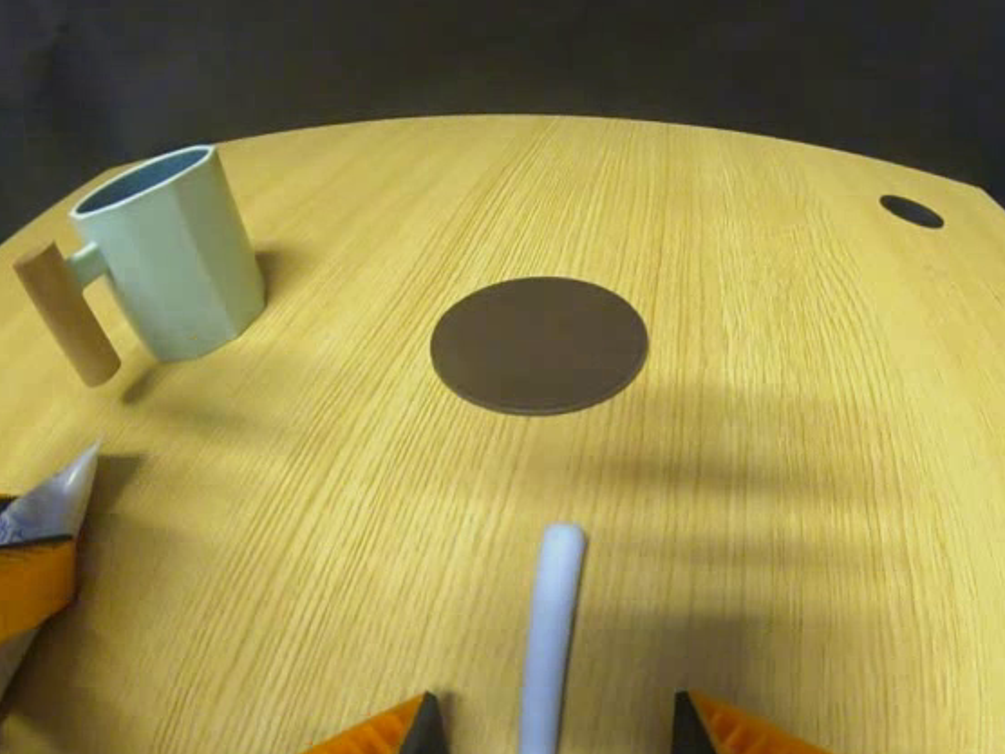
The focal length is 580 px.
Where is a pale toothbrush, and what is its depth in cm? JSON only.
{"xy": [539, 675], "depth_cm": 14.7}
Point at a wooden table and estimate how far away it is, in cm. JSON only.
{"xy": [834, 512], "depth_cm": 18.1}
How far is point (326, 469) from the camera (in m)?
0.20
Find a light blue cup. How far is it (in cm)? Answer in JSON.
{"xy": [181, 259], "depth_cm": 19.7}
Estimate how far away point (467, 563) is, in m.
0.17
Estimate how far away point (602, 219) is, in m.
0.31
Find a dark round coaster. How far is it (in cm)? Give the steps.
Pixel: (539, 346)
Opposite edges: (431, 347), (648, 347)
Size in pixels = 648 - 431 = 217 px
Real size ≈ 9.0 cm
Depth = focal length × real size / size in pixels = 580 × 9.0 / 217 = 24.1 cm
